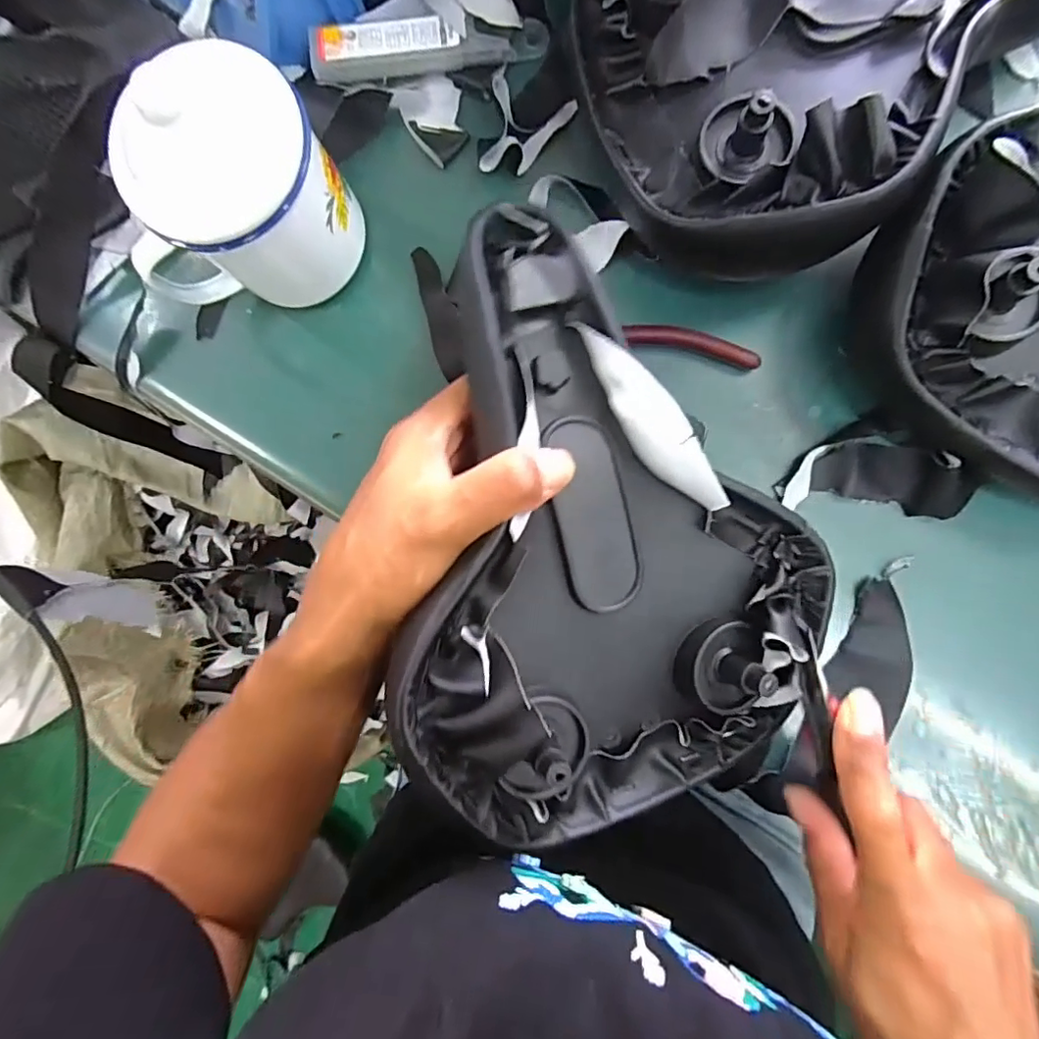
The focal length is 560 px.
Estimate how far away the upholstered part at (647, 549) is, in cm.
23.6
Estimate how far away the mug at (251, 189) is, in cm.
26.8
